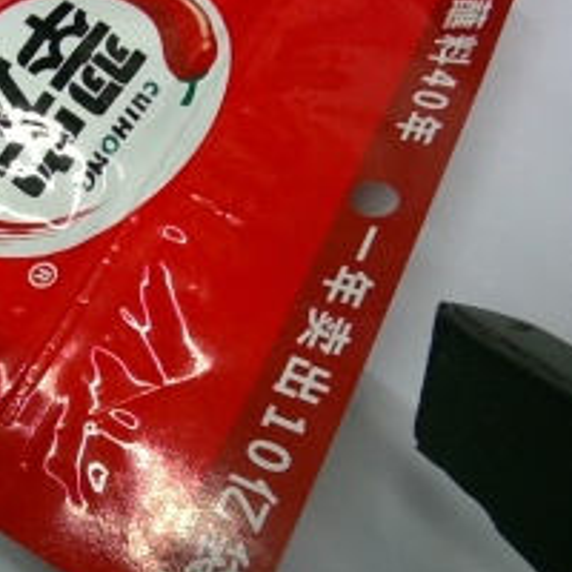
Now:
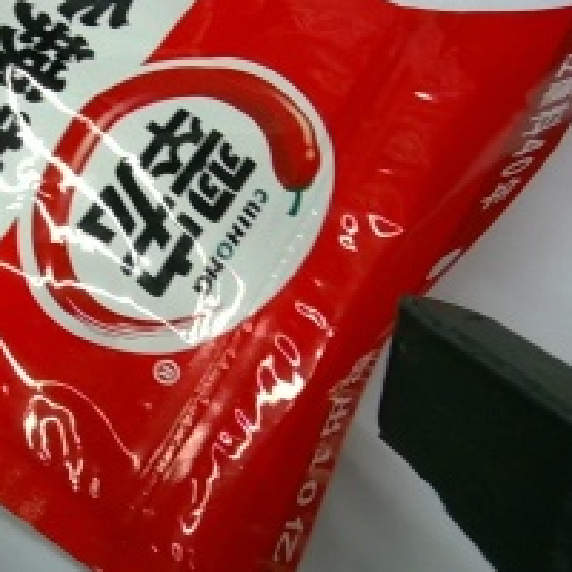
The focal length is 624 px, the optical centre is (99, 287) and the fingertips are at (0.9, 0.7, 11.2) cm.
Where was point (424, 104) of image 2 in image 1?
out of view
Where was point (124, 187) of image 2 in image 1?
[0, 85]
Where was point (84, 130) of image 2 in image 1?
out of view
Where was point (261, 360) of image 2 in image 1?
[149, 254]
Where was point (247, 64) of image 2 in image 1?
out of view
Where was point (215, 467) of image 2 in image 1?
[97, 371]
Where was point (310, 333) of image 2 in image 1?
[206, 223]
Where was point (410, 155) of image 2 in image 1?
[314, 44]
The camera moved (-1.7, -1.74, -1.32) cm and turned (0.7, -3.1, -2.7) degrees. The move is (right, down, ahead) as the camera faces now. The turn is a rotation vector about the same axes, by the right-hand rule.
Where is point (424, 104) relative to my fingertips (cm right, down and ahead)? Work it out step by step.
Same point in image 1: out of view, so can't triangulate
Estimated depth ~ 14.1 cm
Right of the camera = (x - centre x) * depth / focal length = (424 - 99) * 14.1 / 624 = 7.3 cm
Down from the camera = (y - centre y) * depth / focal length = (104 - 287) * 14.1 / 624 = -4.1 cm
Offset = (right, down, depth) - fingertips = (7.3, -4.1, 14.1) - (0.9, 0.7, 11.2) = (6.4, -4.8, 2.9) cm
Is that point where the fingertips would close? no
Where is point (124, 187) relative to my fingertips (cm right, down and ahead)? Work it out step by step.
Same point in image 1: (0, 85)
Lens distortion: small
With the camera's turn undone = (0, 85) rotated by (-0.7, 3.1, 2.7) degrees = (44, 91)
Disparity in y = 91 - 187 = -96 px
Pixels from centre = 91 - 287 = -196 px
Depth = (focal length * move down - pixels from centre * move ahead) / disparity = (624 * (-1.74) - (-196) * (-1.32)) / (-96) = (-1085.76 - 258.72) / (-96) = -1344.48 / (-96) = 14.0 cm
Right of the camera = (x - centre x) * depth / focal length = (124 - 99) * 14.0 / 624 = 0.6 cm
Down from the camera = (y - centre y) * depth / focal length = (187 - 287) * 14.0 / 624 = -2.2 cm
Offset = (right, down, depth) - fingertips = (0.6, -2.2, 14.0) - (0.9, 0.7, 11.2) = (-0.3, -2.9, 2.8) cm
Is that point where the fingertips would close? no
